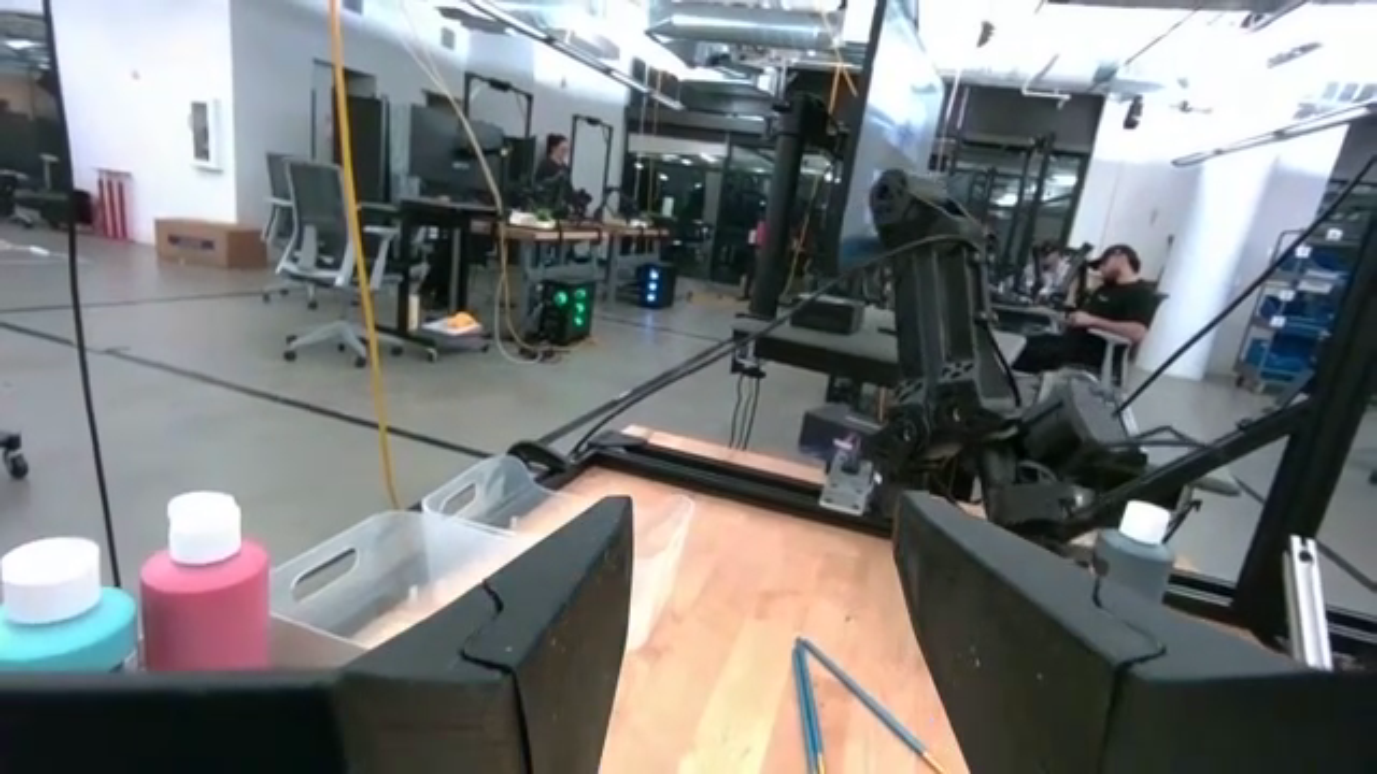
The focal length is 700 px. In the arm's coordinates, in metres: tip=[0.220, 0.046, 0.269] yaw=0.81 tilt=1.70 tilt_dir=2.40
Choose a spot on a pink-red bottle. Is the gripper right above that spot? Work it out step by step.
Pink-red bottle: at (203, 579)
Spot straight below the gripper: below the picture
Error right in the picture ≈ -0.213 m
Error up in the picture ≈ 0.181 m
Picture right, in the arm's axes = (cos(yaw), sin(yaw)) = (cos(0.81), sin(0.81)) = (0.689, 0.724)
Picture up, in the arm's axes = (-sin(yaw), cos(yaw)) = (-0.724, 0.689)
Move = error right × picture right + error up × picture up = -0.213 × (0.689, 0.724) + 0.181 × (-0.724, 0.689) = (-0.278, -0.030) m
Goal = tip + move = (0.220, 0.046) + (-0.278, -0.030) = (-0.058, 0.016) m
Distance to move = √((-0.278)² + (-0.030)²) = 0.280 m
Lined up (within 0.02 m)? 0.280 ≥ 0.02, so no
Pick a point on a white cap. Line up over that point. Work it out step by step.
White cap: at (50, 568)
Spot straight below the gripper: below the picture
Error right in the picture ≈ -0.240 m
Error up in the picture ≈ 0.137 m
Picture right, in the arm's axes = (cos(yaw), sin(yaw)) = (cos(0.81), sin(0.81)) = (0.689, 0.724)
Picture up, in the arm's axes = (-sin(yaw), cos(yaw)) = (-0.724, 0.689)
Move = error right × picture right + error up × picture up = -0.240 × (0.689, 0.724) + 0.137 × (-0.724, 0.689) = (-0.265, -0.079) m
Goal = tip + move = (0.220, 0.046) + (-0.265, -0.079) = (-0.045, -0.033) m
Distance to move = √((-0.265)² + (-0.079)²) = 0.277 m
Lined up to begin with (within 0.02 m)? 0.277 ≥ 0.02, so no
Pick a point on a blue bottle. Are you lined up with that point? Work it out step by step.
Blue bottle: at (69, 620)
Spot straight below the gripper: below the picture
Error right in the picture ≈ -0.233 m
Error up in the picture ≈ 0.137 m
Picture right, in the arm's axes = (cos(yaw), sin(yaw)) = (cos(0.81), sin(0.81)) = (0.689, 0.724)
Picture up, in the arm's axes = (-sin(yaw), cos(yaw)) = (-0.724, 0.689)
Move = error right × picture right + error up × picture up = -0.233 × (0.689, 0.724) + 0.137 × (-0.724, 0.689) = (-0.260, -0.074) m
Goal = tip + move = (0.220, 0.046) + (-0.260, -0.074) = (-0.040, -0.028) m
Distance to move = √((-0.260)² + (-0.074)²) = 0.270 m
Lined up (within 0.02 m)? 0.270 ≥ 0.02, so no
